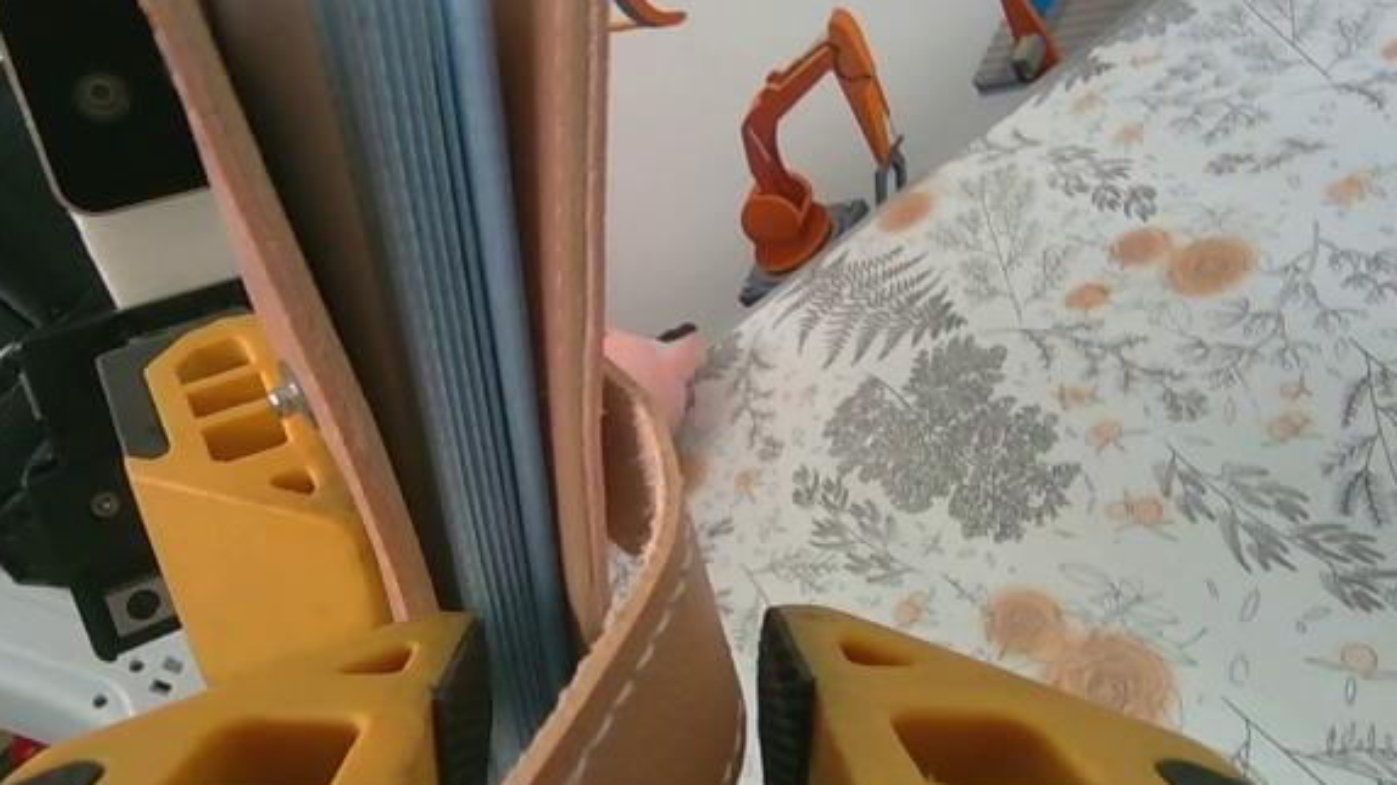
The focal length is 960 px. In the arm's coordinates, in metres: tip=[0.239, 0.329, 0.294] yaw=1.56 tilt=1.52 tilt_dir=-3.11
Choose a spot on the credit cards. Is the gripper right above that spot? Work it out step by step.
Credit cards: at (401, 264)
Where the gripper would land: (625, 657)
Offset right in the image ≈ 0.009 m (measured parallel to the ground, though from here the point appears left of the landing spot)
Offset up in the image ≈ 0.003 m
Image right, in the arm's axes = (cos(yaw), sin(yaw)) = (cos(1.56), sin(1.56)) = (0.011, 1.000)
Image up, in the arm's axes = (-sin(yaw), cos(yaw)) = (-1.000, 0.011)
Move = offset right × image right + offset up × image up = 0.009 × (0.011, 1.000) + 0.003 × (-1.000, 0.011) = (-0.003, 0.009) m
Target = tip + move = (0.239, 0.329) + (-0.003, 0.009) = (0.236, 0.338) m
Distance to move = √((-0.003)² + 0.009²) = 0.009 m
Lined up (within 0.02 m)? 0.009 < 0.02, so yes
